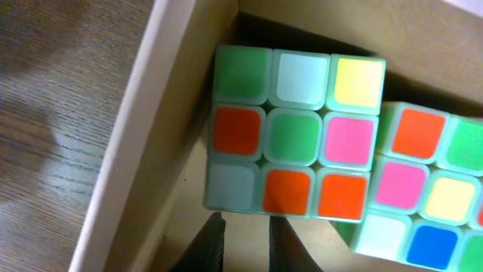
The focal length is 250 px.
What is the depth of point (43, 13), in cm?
13.4
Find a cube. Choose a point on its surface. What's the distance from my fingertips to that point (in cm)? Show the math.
Where the fingertips would meet: pixel (238, 225), depth ≈ 9.5 cm
Cube: pixel (299, 67), depth ≈ 7.9 cm
Ahead = object depth − fingertip depth = 7.9 − 9.5 = -1.6 cm
Right of the fingertips ≈ 2.0 cm
Down from the fingertips ≈ -5.7 cm
Straight-line distance = √(ahead² + right² + down²) = √((-1.6)² + 2.0² + (-5.7)²) = 6.2 cm
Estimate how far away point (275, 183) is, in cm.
8.3
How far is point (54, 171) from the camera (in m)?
0.147
